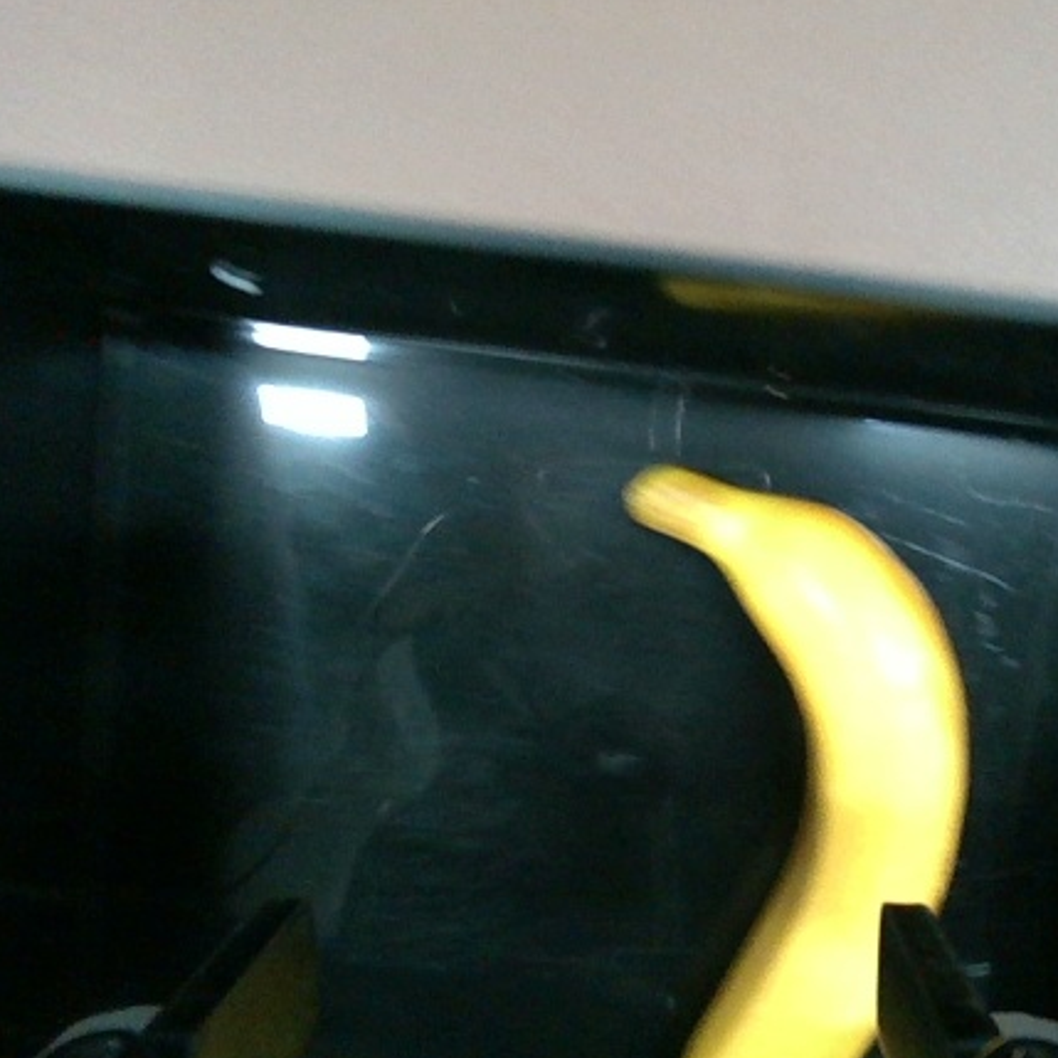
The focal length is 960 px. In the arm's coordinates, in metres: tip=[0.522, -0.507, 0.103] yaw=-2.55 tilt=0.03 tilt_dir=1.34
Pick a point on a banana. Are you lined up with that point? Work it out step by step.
Banana: pixel (849, 620)
Where the gripper would land: (627, 776)
Gap right in the image ≈ 0.055 m
Gap up in the image ≈ 0.048 m
Image right, in the arm's axes = (cos(yaw), sin(yaw)) = (cos(-2.55), sin(-2.55)) = (-0.830, -0.558)
Image up, in the arm's axes = (-sin(yaw), cos(yaw)) = (0.558, -0.830)
Move = gap right × image right + gap up × image up = 0.055 × (-0.830, -0.558) + 0.048 × (0.558, -0.830) = (-0.019, -0.071) m
Goal = tip + move = (0.522, -0.507) + (-0.019, -0.071) = (0.503, -0.578) m
Length of the move = √((-0.019)² + (-0.071)²) = 0.073 m
Lined up (within 0.02 m)? 0.073 ≥ 0.02, so no
